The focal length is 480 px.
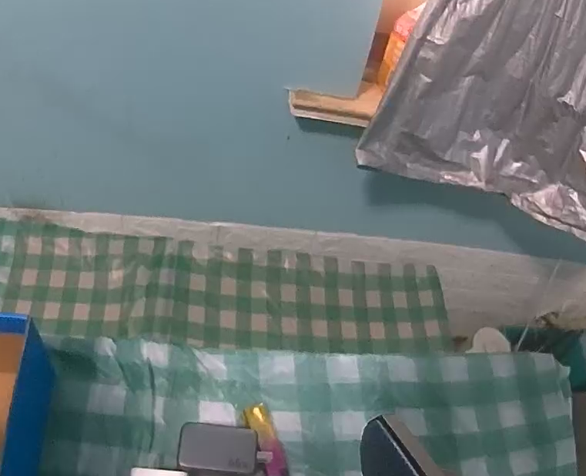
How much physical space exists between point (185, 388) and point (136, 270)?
0.500 m

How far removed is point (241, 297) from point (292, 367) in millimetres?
453

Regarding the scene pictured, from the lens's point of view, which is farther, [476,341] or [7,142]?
[476,341]

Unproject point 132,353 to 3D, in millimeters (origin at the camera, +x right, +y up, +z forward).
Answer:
(-154, -113, 432)

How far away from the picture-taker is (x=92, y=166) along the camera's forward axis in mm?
808

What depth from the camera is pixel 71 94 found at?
2.248ft

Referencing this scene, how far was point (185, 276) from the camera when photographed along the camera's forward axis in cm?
89.2

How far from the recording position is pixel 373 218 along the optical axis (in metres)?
0.963

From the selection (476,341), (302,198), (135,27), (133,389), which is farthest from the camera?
(476,341)

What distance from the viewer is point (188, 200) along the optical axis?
2.934 ft

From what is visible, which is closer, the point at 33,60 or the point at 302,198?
the point at 33,60

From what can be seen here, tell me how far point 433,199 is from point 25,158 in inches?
31.06

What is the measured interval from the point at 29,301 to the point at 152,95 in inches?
18.34

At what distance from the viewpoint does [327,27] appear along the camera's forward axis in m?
0.648

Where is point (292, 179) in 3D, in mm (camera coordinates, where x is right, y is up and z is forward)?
(0, 106, 872)

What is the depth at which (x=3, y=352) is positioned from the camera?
34.9cm

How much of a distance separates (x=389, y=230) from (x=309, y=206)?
188 mm

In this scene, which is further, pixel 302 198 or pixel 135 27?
pixel 302 198

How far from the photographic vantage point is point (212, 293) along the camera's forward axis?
2.933 ft

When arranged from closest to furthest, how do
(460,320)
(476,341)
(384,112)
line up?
(384,112) → (476,341) → (460,320)

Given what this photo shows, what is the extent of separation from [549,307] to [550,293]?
0.250ft

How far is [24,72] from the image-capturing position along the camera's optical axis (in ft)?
2.089

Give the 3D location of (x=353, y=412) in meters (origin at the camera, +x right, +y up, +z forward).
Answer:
(0.067, -0.169, 0.450)
